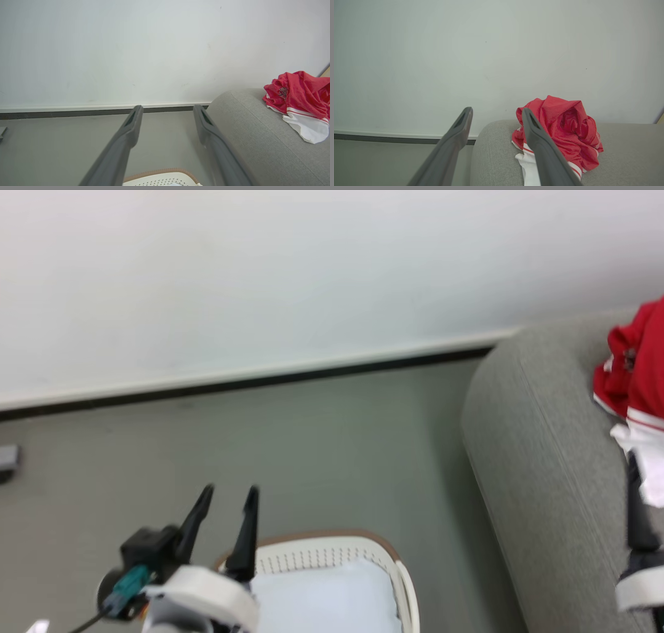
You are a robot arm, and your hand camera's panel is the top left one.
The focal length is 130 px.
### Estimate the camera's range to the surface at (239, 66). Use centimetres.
Close to 76.8 centimetres.

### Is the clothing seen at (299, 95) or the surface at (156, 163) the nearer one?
The clothing seen at (299, 95) is nearer the lens.

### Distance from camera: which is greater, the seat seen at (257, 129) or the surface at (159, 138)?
The surface at (159, 138).

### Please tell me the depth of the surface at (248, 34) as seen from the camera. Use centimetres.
Around 64.5 centimetres.

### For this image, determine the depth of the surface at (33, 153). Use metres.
0.467 metres from the camera.

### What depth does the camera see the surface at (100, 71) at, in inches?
That's 21.5 inches.

